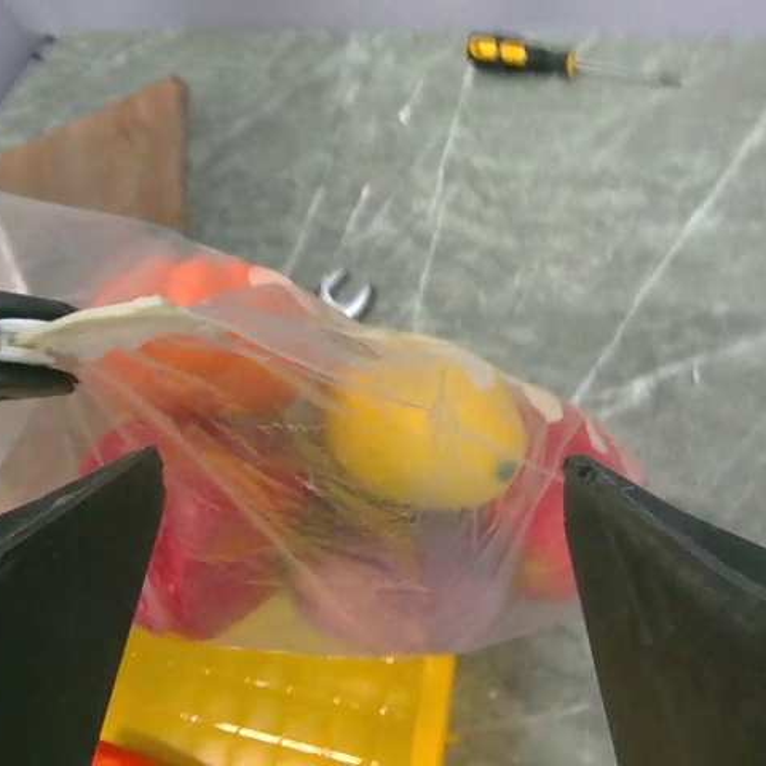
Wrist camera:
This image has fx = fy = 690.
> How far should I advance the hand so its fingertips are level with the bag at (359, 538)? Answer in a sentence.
In the pointing direction, the distance still to close between the jaws and the bag at (359, 538) is 1.8 cm.
